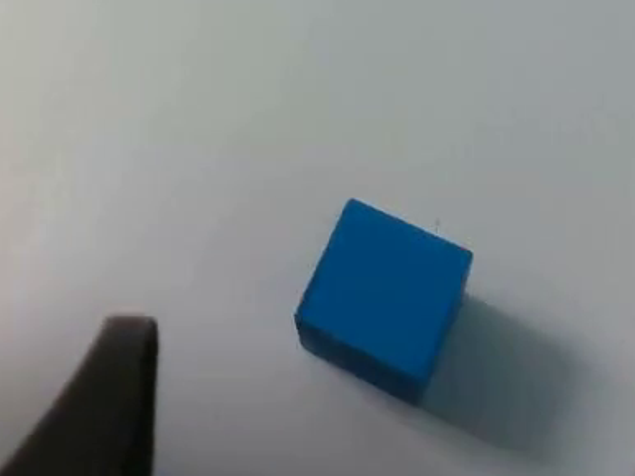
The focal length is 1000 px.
- Quick check: width of the blue cube at (382, 298)? Tell me briefly.
- The blue cube at (382, 298) has a width of 51 millimetres.
